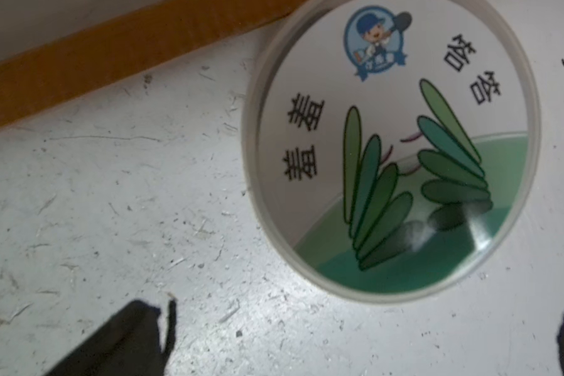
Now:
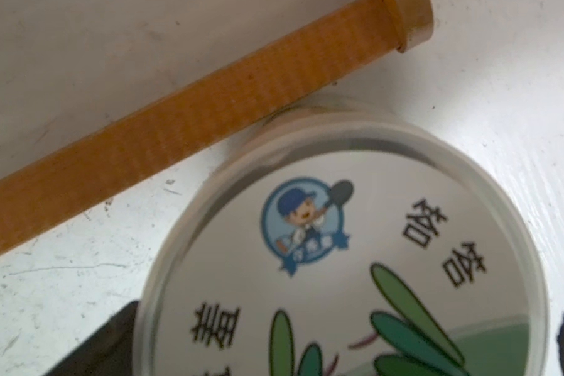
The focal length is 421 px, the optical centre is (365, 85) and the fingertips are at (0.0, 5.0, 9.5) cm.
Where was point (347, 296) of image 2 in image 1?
[402, 101]
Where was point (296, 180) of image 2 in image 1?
[371, 7]
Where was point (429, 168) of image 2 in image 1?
[466, 11]
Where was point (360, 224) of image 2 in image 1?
[414, 48]
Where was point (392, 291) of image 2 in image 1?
[433, 101]
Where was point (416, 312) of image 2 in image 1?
[449, 119]
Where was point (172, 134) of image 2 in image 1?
[224, 12]
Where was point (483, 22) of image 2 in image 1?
out of view
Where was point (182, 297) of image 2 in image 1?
[282, 88]
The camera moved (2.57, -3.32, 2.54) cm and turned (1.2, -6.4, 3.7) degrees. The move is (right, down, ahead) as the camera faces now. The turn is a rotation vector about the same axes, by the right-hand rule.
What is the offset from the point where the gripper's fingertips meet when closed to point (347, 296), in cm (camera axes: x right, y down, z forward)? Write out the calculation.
Same point in image 1: (402, 101)
Lens distortion: small
With the camera's turn undone = (402, 101) rotated by (-1.2, 6.4, -3.7) degrees = (451, 106)
Disparity in y = 106 − 296 = -190 px
Pixels from centre = 106 − 85 = 21 px
Depth = (focal length × move down − pixels from centre × move ahead) ÷ disparity = (421 × (-3.32) − 21 × 2.54) ÷ (-190) = (-1397.72 − 53.34) ÷ (-190) = -1451.06 ÷ (-190) = 7.6 cm
Right of the camera ≈ -0.3 cm
Down from the camera ≈ 3.6 cm
Offset = (right, down, depth) − fingertips = (-0.3, 3.6, 7.6) − (0.0, 5.0, 9.5) = (-0.3, -1.4, -1.9) cm
Would the fingertips close on that exact spot? no
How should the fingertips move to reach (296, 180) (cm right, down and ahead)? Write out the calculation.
Same point in image 1: (371, 7)
Lens distortion: small
With the camera's turn undone = (371, 7) rotated by (-1.2, 6.4, -3.7) degrees = (413, 14)
Disparity in y = 14 − 180 = -166 px
Pixels from centre = 14 − 85 = -71 px
Depth = (focal length × move down − pixels from centre × move ahead) ÷ disparity = (421 × (-3.32) − (-71) × 2.54) ÷ (-166) = (-1397.72 − (-180.34)) ÷ (-166) = -1217.38 ÷ (-166) = 7.3 cm
Right of the camera = (x − centre x) × depth ÷ focal length = (296 − 365) × 7.3 ÷ 421 = -1.2 cm
Down from the camera = (y − centre y) × depth ÷ focal length = (180 − 85) × 7.3 ÷ 421 = 1.6 cm
Offset = (right, down, depth) − fingertips = (-1.2, 1.6, 7.3) − (0.0, 5.0, 9.5) = (-1.2, -3.4, -2.2) cm
Would the fingertips close on that exact spot? no
